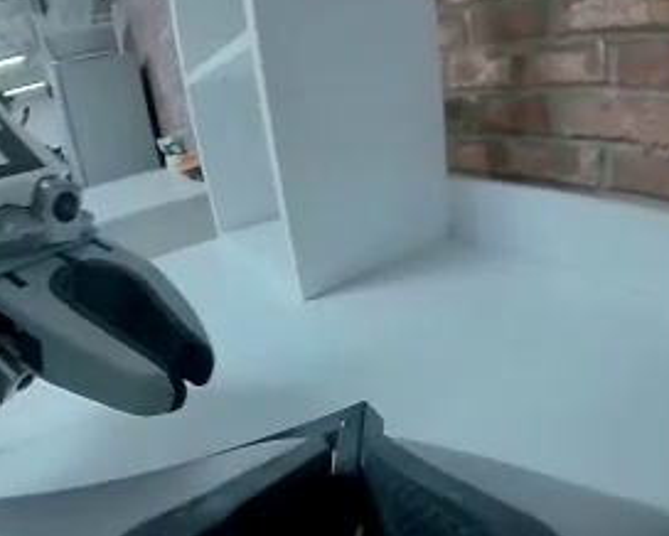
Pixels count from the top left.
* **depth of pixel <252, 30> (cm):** 27.9
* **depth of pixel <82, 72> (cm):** 189.0
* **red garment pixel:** Not in this picture.
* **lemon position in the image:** Not visible.
